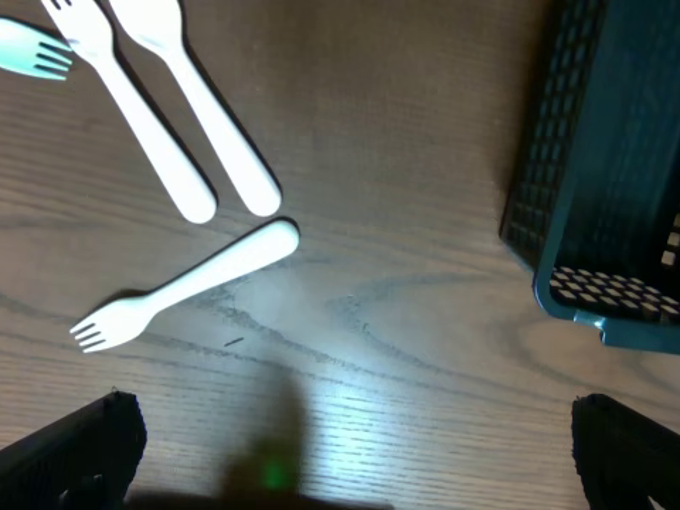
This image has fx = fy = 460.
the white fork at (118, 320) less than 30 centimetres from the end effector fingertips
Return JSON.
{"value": true}

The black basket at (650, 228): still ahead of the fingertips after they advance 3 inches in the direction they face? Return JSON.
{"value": true}

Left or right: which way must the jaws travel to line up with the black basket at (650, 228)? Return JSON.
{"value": "right"}

